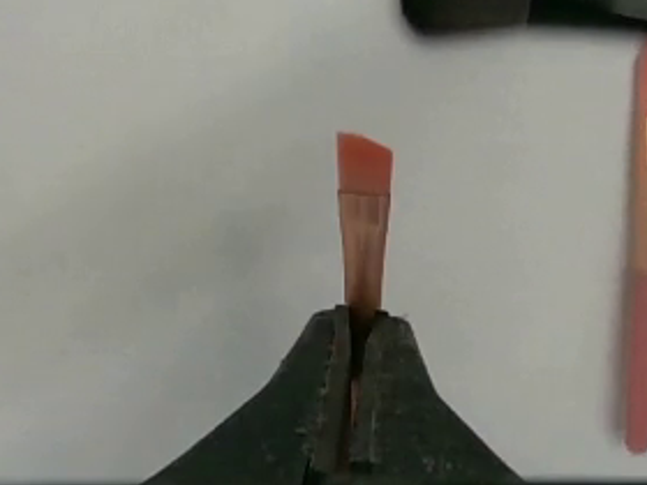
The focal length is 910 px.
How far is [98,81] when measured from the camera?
0.795 ft

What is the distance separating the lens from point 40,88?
24.5cm

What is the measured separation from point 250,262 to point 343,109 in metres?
0.049

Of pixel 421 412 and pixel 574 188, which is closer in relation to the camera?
pixel 421 412

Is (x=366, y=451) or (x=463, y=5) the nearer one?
(x=366, y=451)

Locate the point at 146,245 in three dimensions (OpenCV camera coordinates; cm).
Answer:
(-4.8, 0.1, 25.3)

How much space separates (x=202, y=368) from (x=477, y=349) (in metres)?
0.077

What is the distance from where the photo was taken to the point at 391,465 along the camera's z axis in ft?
0.278

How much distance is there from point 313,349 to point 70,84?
14.7 cm

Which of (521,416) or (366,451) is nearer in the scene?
(366,451)

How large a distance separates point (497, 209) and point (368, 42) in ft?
0.177

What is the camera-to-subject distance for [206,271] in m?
0.251

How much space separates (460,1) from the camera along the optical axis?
21.5 centimetres

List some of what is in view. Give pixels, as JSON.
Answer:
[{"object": "thin red pencil", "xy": [359, 229]}]

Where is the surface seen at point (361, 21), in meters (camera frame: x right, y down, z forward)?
(0.010, -0.055, 0.226)

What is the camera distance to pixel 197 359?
25.9 centimetres

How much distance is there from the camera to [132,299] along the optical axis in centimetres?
25.7

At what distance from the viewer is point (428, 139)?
231 mm
